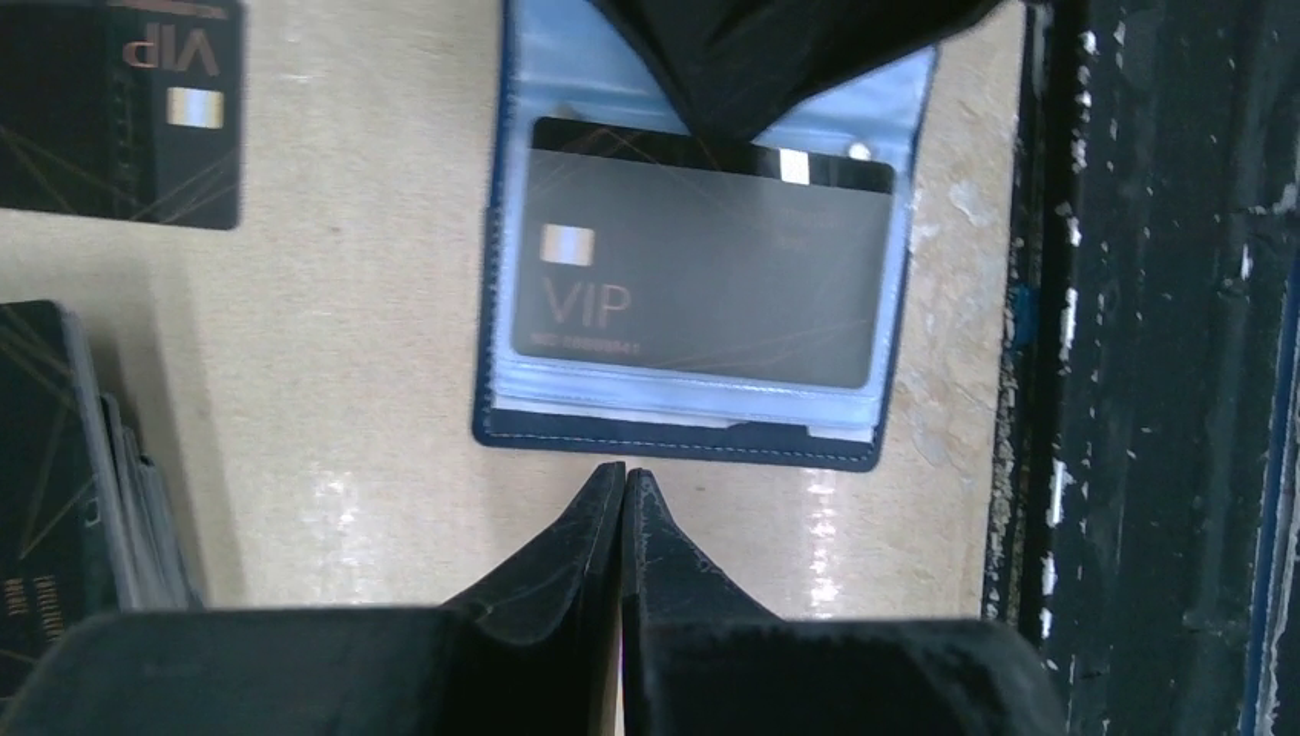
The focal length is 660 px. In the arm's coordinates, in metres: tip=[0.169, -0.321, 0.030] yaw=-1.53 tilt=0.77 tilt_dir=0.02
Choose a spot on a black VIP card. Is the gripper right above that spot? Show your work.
Black VIP card: at (120, 68)
Where the gripper would land: (626, 462)
Offset right in the picture ~ -0.118 m
Offset up in the picture ~ 0.094 m
Picture right, in the arm's axes = (cos(yaw), sin(yaw)) = (cos(-1.53), sin(-1.53)) = (0.041, -0.999)
Picture up, in the arm's axes = (-sin(yaw), cos(yaw)) = (0.999, 0.041)
Move = offset right * picture right + offset up * picture up = -0.118 * (0.041, -0.999) + 0.094 * (0.999, 0.041) = (0.089, 0.122) m
Target = tip + move = (0.169, -0.321) + (0.089, 0.122) = (0.258, -0.199) m
Distance to move = sqrt(0.089**2 + 0.122**2) = 0.151 m
Lined up (within 0.02 m)? 0.151 >= 0.02, so no
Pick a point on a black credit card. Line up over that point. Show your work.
Black credit card: at (701, 246)
Where the gripper would land: (626, 462)
Offset right in the picture ~ 0.017 m
Offset up in the picture ~ 0.053 m
Picture right, in the arm's axes = (cos(yaw), sin(yaw)) = (cos(-1.53), sin(-1.53)) = (0.041, -0.999)
Picture up, in the arm's axes = (-sin(yaw), cos(yaw)) = (0.999, 0.041)
Move = offset right * picture right + offset up * picture up = 0.017 * (0.041, -0.999) + 0.053 * (0.999, 0.041) = (0.054, -0.015) m
Target = tip + move = (0.169, -0.321) + (0.054, -0.015) = (0.223, -0.336) m
Distance to move = sqrt(0.054**2 + (-0.015)**2) = 0.056 m
Lined up before the move (within 0.02 m)? 0.056 >= 0.02, so no
